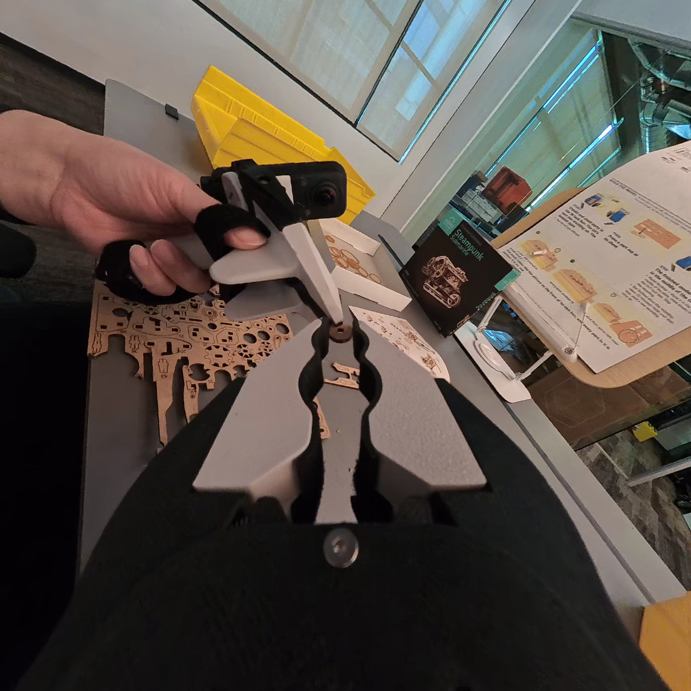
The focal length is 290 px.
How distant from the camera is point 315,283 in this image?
0.157 meters

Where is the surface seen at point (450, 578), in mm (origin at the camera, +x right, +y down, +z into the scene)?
(17, 37, 46)

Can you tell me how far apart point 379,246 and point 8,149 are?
0.550m

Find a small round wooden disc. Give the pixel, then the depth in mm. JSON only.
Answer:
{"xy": [340, 333], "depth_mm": 151}

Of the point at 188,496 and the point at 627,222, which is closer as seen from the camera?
the point at 188,496

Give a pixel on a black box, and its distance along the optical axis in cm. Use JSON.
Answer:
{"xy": [456, 276], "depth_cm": 56.2}

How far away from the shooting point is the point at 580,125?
13.048ft

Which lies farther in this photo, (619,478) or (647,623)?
(619,478)

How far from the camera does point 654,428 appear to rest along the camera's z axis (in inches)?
174.63

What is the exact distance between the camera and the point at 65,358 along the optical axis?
0.271 metres

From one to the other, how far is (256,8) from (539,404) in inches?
145.45

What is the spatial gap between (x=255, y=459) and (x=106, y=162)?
7.66 inches

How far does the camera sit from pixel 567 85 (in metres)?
3.431

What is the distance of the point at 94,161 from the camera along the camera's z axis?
16.2cm

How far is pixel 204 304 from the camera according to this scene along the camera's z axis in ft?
0.897

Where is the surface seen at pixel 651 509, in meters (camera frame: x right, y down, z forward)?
(3.013, 1.615, 2.850)

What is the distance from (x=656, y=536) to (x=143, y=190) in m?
4.029

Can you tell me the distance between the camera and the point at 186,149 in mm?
465

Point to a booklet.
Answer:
(403, 340)

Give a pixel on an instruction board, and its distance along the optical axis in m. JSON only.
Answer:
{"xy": [605, 261], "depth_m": 0.488}

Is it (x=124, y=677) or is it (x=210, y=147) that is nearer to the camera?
(x=124, y=677)

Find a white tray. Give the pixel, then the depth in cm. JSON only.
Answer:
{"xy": [374, 295], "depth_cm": 48.8}
